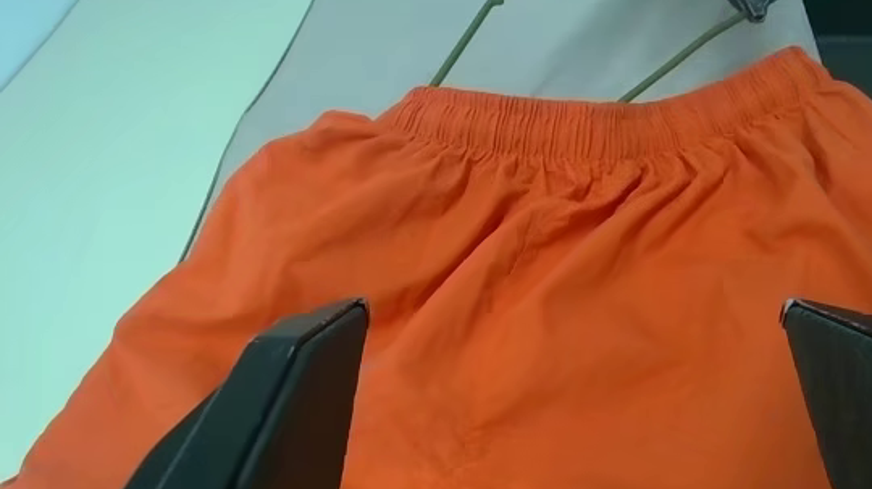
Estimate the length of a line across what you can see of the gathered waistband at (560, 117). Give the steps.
Real size ≈ 18.9 cm
Endpoints: (412, 133), (812, 90)
Apparent size = √((812 - 412)² + (133 - 90)²) = 402 px
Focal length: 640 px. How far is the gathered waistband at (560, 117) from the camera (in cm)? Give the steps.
Depth = focal length × real size / apparent size = 640 × 18.9 / 402 = 30.1 cm
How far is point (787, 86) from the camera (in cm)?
28.0
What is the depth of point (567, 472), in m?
0.229
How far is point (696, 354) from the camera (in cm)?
23.8
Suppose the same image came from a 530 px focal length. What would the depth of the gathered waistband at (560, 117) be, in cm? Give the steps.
Depth = focal length × real size / apparent size = 530 × 18.9 / 402 = 24.9 cm
